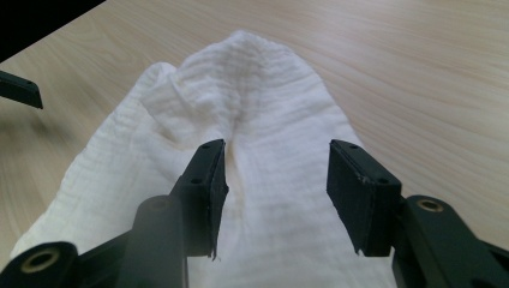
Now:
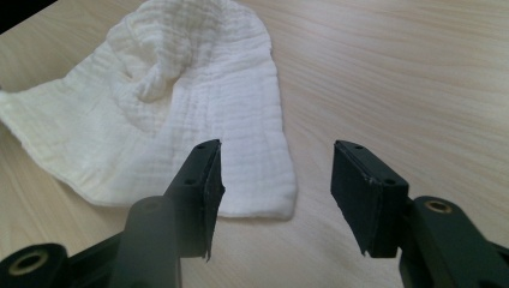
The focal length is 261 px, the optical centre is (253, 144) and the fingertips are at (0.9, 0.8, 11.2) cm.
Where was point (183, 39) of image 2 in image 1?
[234, 91]
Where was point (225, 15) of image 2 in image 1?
[265, 57]
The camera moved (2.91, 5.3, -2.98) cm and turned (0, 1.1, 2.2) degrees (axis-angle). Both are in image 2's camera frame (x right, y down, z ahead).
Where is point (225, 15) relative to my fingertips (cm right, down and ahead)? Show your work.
In image 1: (265, 57)
Lens distortion: small
With the camera's turn undone = (265, 57) rotated by (0, -1.1, -2.2) degrees = (257, 57)
Disparity in y = 57 − 15 = 42 px
Pixels from centre = 57 − 144 = -87 px
Depth = (focal length × move down − pixels from centre × move ahead) / disparity = (261 × 5.3 − (-87) × (-2.98)) / 42 = (1383.3 − 259.26) / 42 = 1124.04 / 42 = 26.8 cm
Right of the camera ≈ -2.9 cm
Down from the camera ≈ -13.5 cm
Offset = (right, down, depth) − fingertips = (-2.9, -13.5, 26.8) − (0.9, 0.8, 11.2) = (-3.8, -14.3, 15.6) cm
Would closing now pinch that exact spot? no
